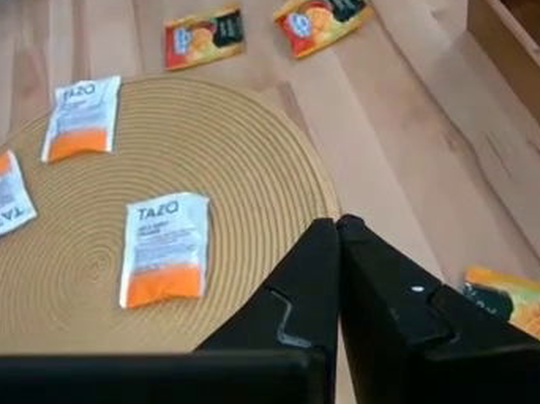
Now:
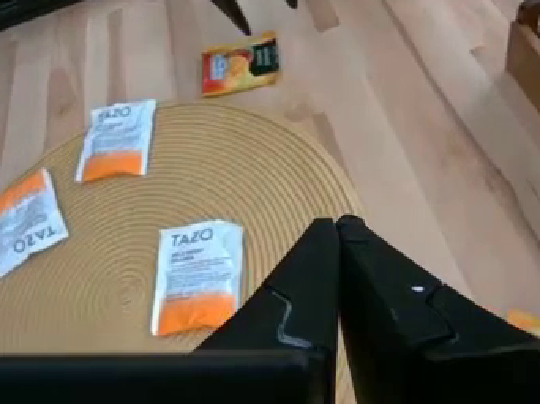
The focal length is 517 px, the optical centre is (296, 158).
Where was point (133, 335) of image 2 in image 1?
[102, 309]
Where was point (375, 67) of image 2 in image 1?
[337, 33]
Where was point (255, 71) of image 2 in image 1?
[218, 43]
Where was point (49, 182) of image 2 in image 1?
[15, 163]
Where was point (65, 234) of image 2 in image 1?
[33, 214]
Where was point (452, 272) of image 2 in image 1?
[415, 232]
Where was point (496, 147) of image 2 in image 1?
[457, 107]
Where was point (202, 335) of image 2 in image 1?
[171, 305]
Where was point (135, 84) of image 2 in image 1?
[98, 61]
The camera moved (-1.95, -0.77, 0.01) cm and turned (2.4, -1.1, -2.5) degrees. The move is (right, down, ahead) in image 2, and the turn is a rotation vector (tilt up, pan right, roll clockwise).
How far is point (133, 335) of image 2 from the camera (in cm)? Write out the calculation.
In image 1: (102, 309)
Lens distortion: small
Corrected for the turn = (102, 309) rotated by (-2.4, 1.1, 2.5) degrees = (104, 323)
Parallax in x = 104 - 133 = -29 px
Pixels from centre = 104 - 296 = -192 px
Depth = (focal length * move right - pixels from centre * move ahead) / parallax = (517 * (-1.95) - (-192) * 0.01) / (-29) = (-1008.15 - (-1.92)) / (-29) = -1006.23 / (-29) = 34.7 cm
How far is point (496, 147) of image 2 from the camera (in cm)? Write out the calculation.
In image 1: (457, 107)
Lens distortion: small
Corrected for the turn = (457, 107) rotated by (-2.4, 1.1, 2.5) degrees = (469, 136)
Parallax in x = 469 - 496 = -27 px
Pixels from centre = 469 - 296 = 173 px
Depth = (focal length * move right - pixels from centre * move ahead) / parallax = (517 * (-1.95) - 173 * 0.01) / (-27) = (-1008.15 - 1.73) / (-27) = -1009.88 / (-27) = 37.4 cm
